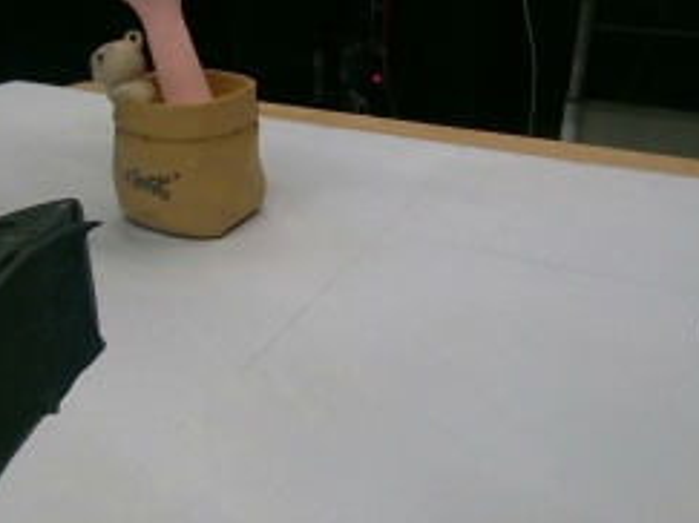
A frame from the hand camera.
The width across the small tan pouch-shaped holder at 188,153 works out to 79 mm.
The depth of the small tan pouch-shaped holder at 188,153 is 318 mm.
